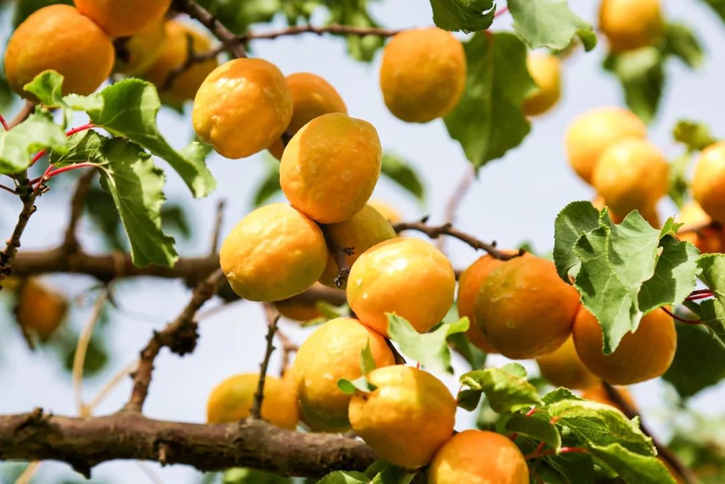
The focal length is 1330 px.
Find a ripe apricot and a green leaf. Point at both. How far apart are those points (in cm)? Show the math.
Ripe apricot: pixel (331, 367), depth ≈ 50.4 cm
Green leaf: pixel (491, 97), depth ≈ 71.2 cm
Offset in the image plane ≈ 14.8 cm
Depth offset = 71.2 - 50.4 = 20.8 cm
Distance = √(offset in the image plane² + depth offset²) = √(14.8² + 20.8²) = 25.5 cm
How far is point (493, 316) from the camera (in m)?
0.570
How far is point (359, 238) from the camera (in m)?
0.544
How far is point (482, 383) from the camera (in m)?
0.496
